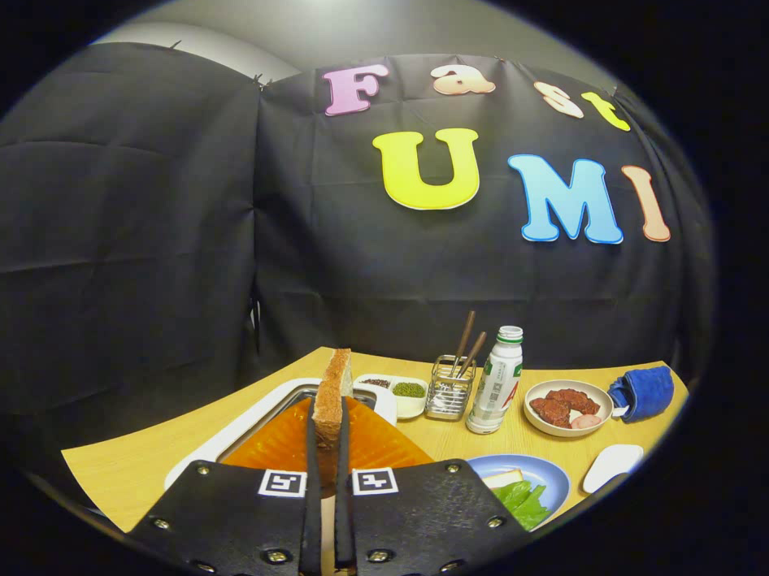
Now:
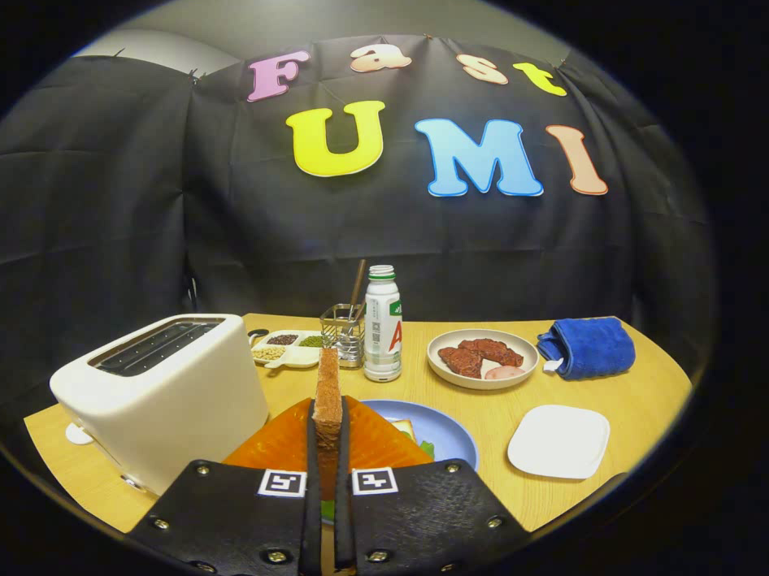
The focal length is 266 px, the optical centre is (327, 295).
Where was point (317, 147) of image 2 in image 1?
[409, 175]
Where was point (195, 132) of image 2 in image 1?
[268, 144]
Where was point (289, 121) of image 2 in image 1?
[377, 142]
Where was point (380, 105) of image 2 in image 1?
[473, 134]
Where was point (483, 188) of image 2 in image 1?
[572, 234]
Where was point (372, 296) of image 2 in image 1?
[499, 358]
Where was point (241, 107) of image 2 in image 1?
[318, 121]
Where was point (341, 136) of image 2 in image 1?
[434, 166]
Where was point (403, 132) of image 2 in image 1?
[496, 167]
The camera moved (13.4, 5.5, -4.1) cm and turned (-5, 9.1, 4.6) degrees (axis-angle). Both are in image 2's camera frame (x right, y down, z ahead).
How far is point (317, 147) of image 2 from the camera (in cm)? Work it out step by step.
Match in image 1: (409, 175)
Lens distortion: too large to triangulate
Estimated depth ≈ 73.7 cm
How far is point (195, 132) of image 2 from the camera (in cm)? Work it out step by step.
Match in image 1: (268, 144)
Lens distortion: too large to triangulate
Estimated depth ≈ 80.7 cm
